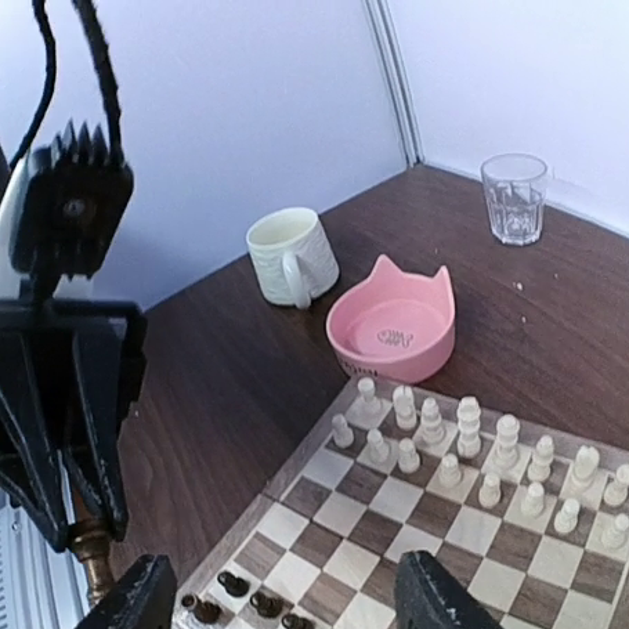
You're trying to reach the board located at [324, 535]. Move left or right? Return JSON. -> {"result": "right"}
After a 18 centimeters push forward along its pointing axis, is the end effector still shy of the white mug? Return JSON. -> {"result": true}
How much reach is still needed along the approach axis to get level with the board located at [324, 535]? (in cm) Return JSON. -> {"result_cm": 16.2}
Is the pink cat-eared bowl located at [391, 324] positioned less than 100 centimeters from the arm's fingertips? Return JSON. -> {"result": true}
The white mug, left of the hand or right of it? Return JSON. -> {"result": "right"}
